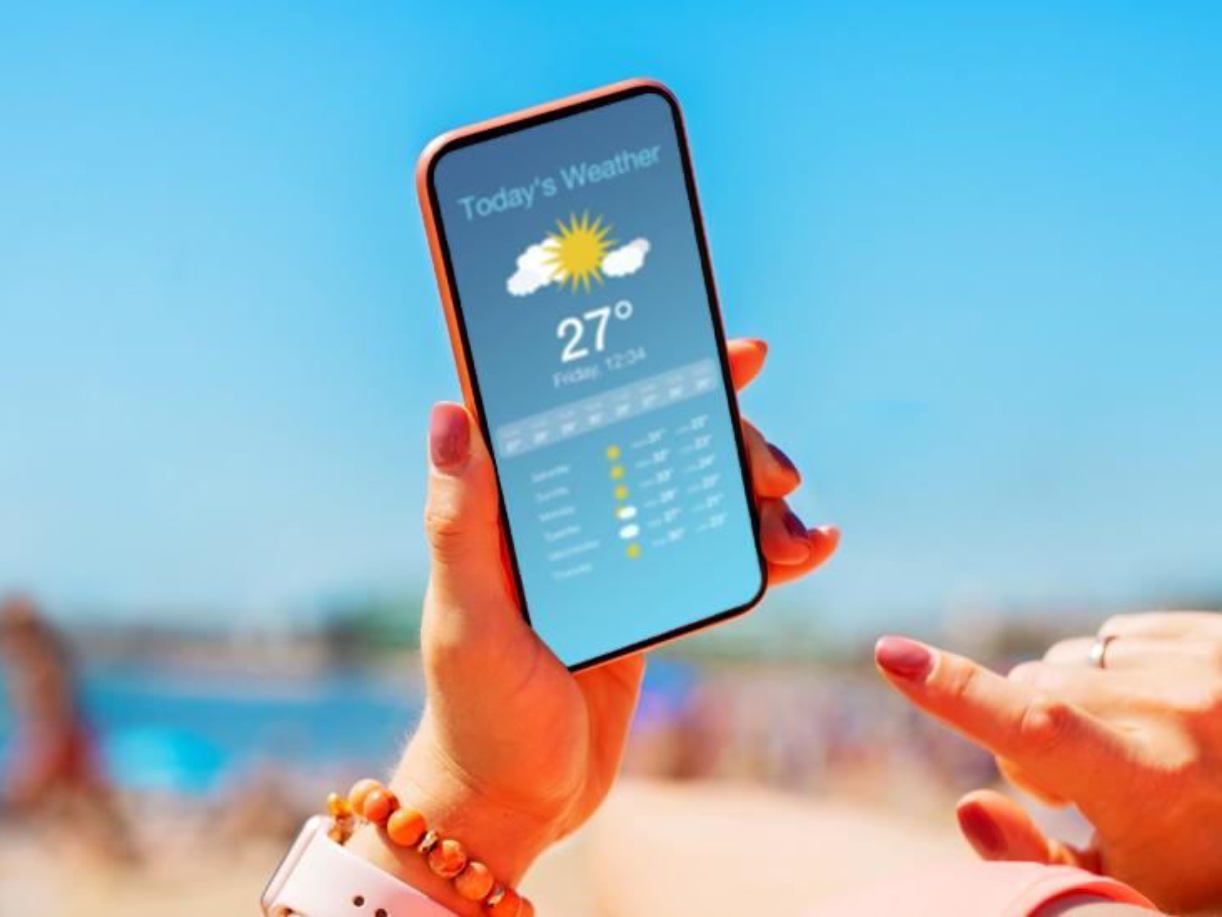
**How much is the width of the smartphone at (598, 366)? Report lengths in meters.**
Best guess: 0.070 m.

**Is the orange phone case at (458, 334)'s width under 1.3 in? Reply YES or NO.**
NO

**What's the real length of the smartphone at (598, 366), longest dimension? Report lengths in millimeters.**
I'd guess 145 mm.

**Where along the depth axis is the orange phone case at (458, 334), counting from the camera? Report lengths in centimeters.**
It's roughly 57.6 cm from the lens.

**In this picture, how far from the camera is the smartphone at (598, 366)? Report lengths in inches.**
It's 23.3 in away.

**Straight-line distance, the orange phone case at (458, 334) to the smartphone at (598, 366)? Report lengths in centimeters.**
Around 3.9 cm.

